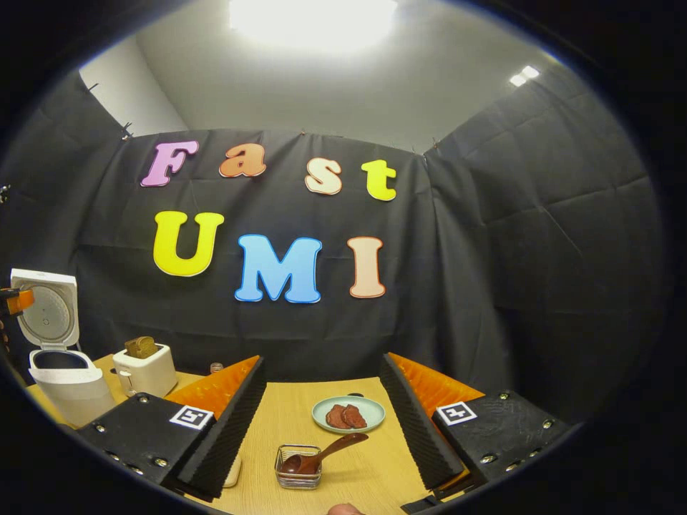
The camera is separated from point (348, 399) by 0.551 meters.
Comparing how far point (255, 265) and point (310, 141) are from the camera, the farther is point (310, 141).
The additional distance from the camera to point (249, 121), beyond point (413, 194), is 1.030 meters.
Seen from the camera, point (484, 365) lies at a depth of 0.662 meters.
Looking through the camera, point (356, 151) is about 1.080 meters away.
